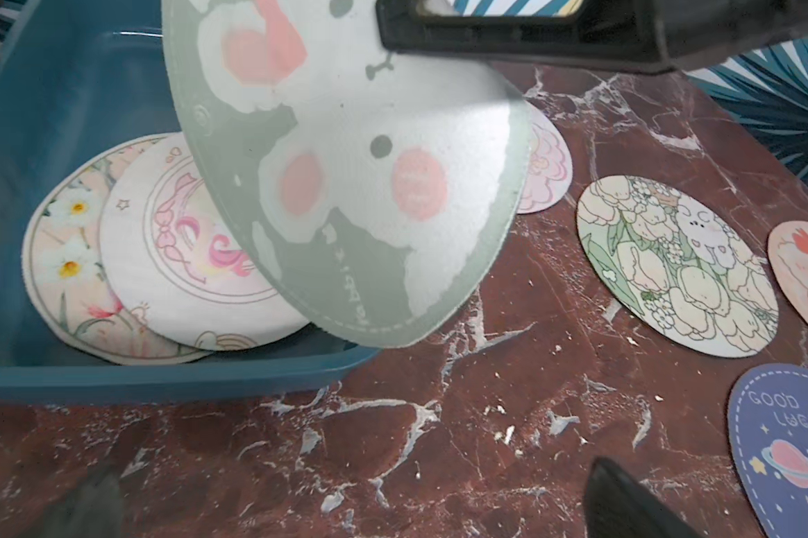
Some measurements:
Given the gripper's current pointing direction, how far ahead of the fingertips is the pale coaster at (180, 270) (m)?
The pale coaster at (180, 270) is 0.192 metres ahead.
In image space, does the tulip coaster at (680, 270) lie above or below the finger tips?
The tulip coaster at (680, 270) appears above the finger tips in the photo.
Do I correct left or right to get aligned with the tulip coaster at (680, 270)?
I'd say right.
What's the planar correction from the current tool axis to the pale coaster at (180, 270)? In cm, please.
The gripper should go 11.1 centimetres left and 7.8 centimetres down.
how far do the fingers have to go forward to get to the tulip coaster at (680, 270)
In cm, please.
28.2 centimetres ahead.
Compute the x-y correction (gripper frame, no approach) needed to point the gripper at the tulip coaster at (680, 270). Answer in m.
You'd move 0.288 metres right and 0.138 metres down.
